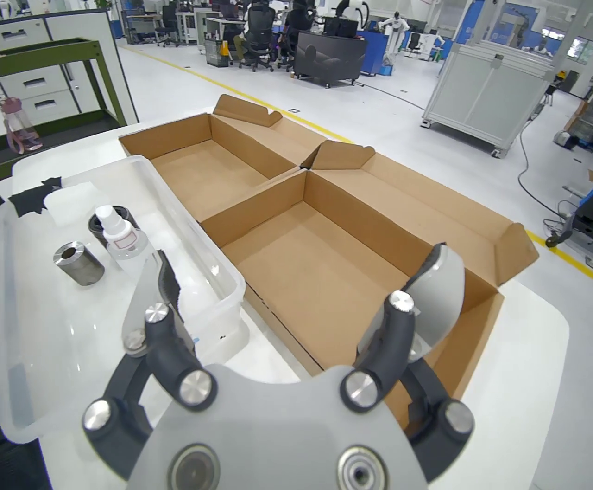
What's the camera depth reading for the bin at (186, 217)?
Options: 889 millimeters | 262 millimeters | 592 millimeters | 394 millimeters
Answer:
262 millimeters
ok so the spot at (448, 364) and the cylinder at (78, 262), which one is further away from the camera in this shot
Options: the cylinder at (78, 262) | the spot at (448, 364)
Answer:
the cylinder at (78, 262)
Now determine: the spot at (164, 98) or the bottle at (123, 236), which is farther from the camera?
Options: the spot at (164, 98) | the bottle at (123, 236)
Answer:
the spot at (164, 98)
